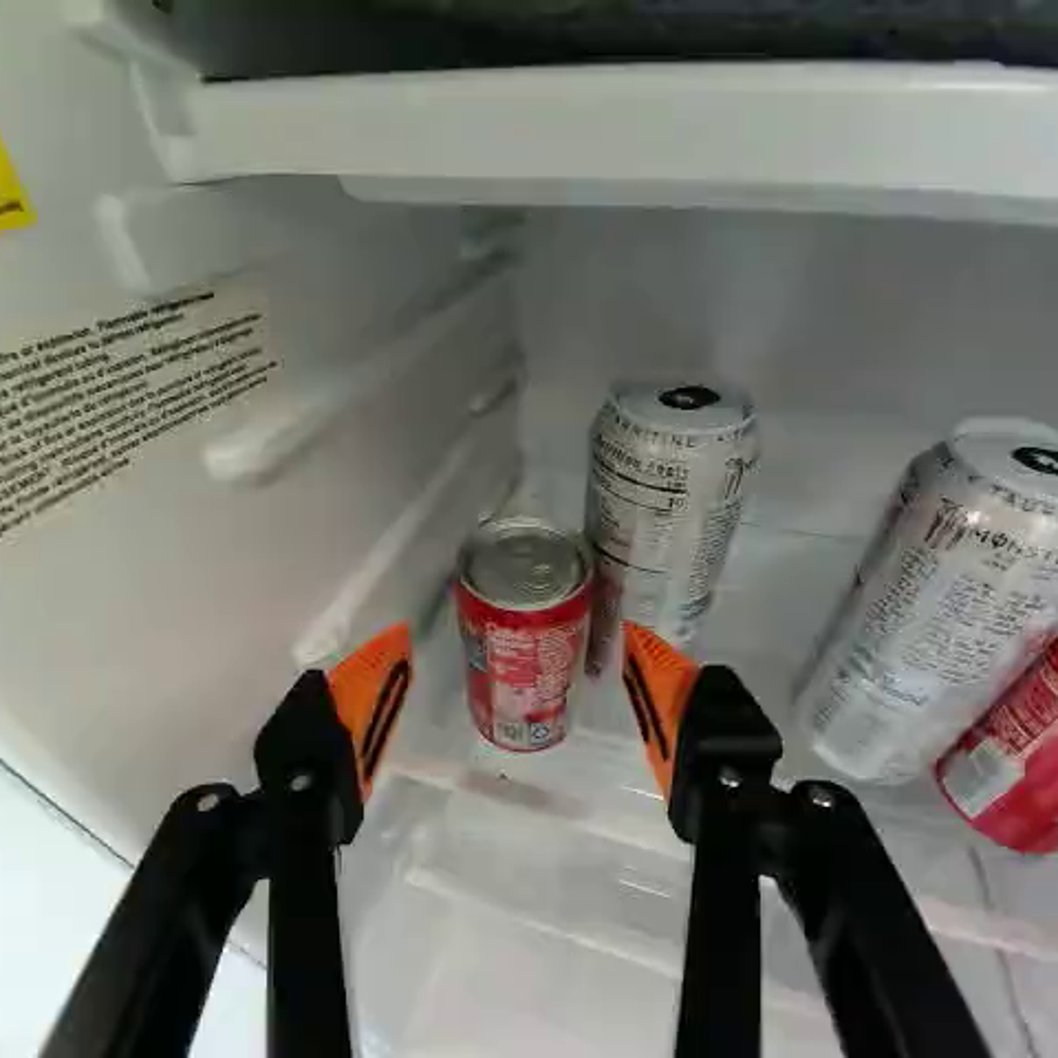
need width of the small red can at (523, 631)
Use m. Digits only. 0.052
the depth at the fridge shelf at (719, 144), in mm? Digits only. 88
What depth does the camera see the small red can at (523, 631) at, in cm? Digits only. 20.2
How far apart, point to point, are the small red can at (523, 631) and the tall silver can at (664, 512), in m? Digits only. 0.071
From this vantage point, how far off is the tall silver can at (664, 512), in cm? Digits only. 20.1
